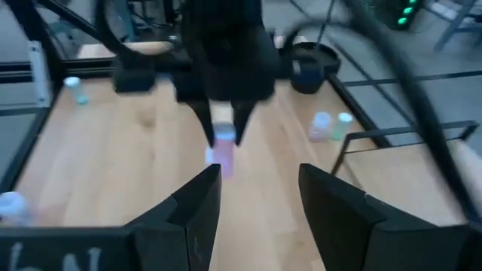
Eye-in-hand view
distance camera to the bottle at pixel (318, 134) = 0.53 m
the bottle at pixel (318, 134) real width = 0.04 m
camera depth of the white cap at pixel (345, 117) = 0.51 m
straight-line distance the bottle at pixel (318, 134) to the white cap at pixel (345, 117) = 0.06 m
